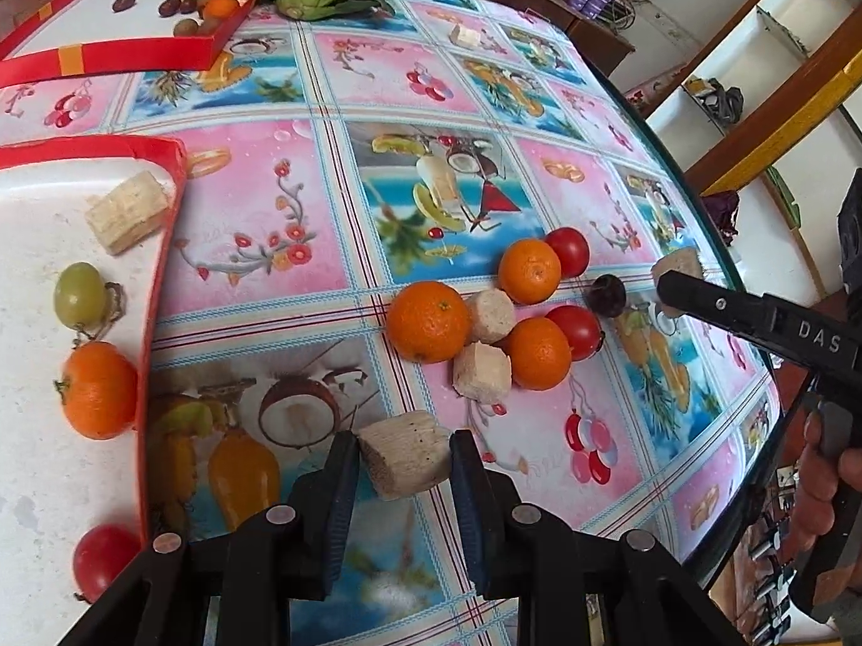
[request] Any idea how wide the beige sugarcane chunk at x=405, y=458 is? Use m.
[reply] Approximately 0.027 meters
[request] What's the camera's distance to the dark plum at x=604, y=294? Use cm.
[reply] Approximately 21.9 centimeters
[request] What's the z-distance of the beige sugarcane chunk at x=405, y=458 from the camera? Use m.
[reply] Approximately 0.114 meters
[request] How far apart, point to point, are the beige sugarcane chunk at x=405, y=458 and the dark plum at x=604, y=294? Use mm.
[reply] Approximately 178 millimeters
